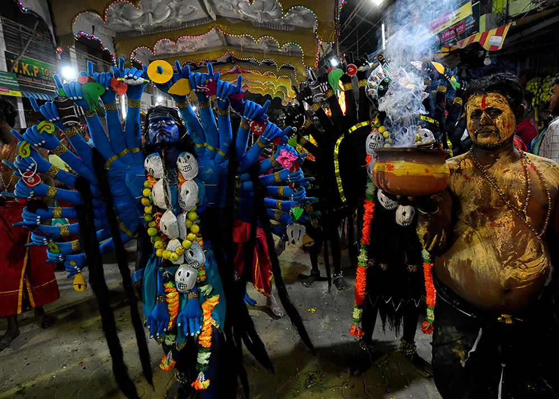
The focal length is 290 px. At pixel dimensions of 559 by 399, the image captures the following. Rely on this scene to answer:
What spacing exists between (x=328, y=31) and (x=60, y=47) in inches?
119

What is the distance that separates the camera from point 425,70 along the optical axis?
2.38 m

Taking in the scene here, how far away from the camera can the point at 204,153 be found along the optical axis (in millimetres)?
2045

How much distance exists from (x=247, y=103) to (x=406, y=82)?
115 centimetres

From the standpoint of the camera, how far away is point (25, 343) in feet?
10.3

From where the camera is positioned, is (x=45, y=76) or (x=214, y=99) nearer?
(x=214, y=99)

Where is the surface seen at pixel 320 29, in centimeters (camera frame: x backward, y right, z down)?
(-351, 50, -207)

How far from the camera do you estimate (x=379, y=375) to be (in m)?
2.48

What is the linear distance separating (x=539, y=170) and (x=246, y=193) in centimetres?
174

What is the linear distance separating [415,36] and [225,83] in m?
1.95

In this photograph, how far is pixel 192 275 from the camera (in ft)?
6.41

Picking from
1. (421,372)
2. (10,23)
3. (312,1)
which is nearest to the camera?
(421,372)

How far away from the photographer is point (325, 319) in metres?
3.38

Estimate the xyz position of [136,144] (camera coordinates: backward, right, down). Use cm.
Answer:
(-195, -96, -37)

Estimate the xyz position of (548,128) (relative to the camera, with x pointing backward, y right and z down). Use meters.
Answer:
(-2.84, 2.64, -0.70)

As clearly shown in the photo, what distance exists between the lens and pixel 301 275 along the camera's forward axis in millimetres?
4691

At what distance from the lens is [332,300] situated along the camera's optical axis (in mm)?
3809

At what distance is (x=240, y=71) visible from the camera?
252 inches

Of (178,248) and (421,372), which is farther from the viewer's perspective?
(421,372)

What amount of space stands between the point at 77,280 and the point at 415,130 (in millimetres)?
2653

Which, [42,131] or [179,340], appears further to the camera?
[179,340]

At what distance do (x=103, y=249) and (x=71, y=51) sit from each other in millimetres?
9221

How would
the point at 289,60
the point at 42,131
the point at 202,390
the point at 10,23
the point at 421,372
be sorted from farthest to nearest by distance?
the point at 10,23 → the point at 289,60 → the point at 421,372 → the point at 202,390 → the point at 42,131
